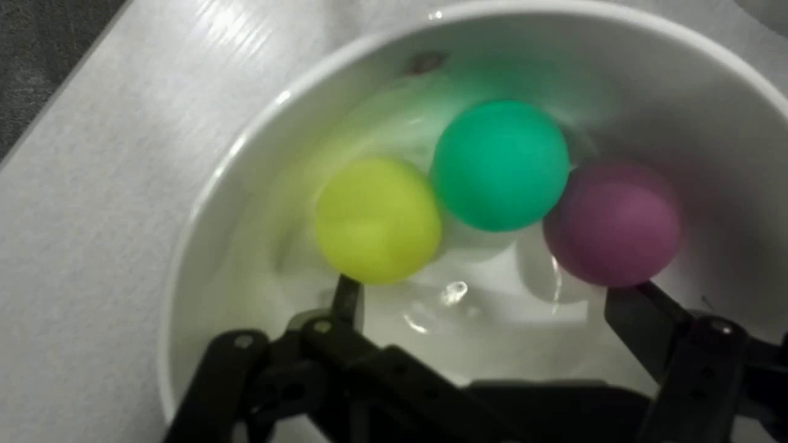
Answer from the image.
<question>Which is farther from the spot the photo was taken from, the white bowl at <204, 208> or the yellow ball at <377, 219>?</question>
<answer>The yellow ball.</answer>
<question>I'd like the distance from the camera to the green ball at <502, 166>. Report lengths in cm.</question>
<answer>About 12.5 cm.</answer>
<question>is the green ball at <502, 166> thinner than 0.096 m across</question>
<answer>Yes.</answer>
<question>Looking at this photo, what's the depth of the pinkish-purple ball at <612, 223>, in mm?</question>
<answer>About 132 mm.</answer>
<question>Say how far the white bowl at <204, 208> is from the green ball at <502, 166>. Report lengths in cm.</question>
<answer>About 7.8 cm.</answer>
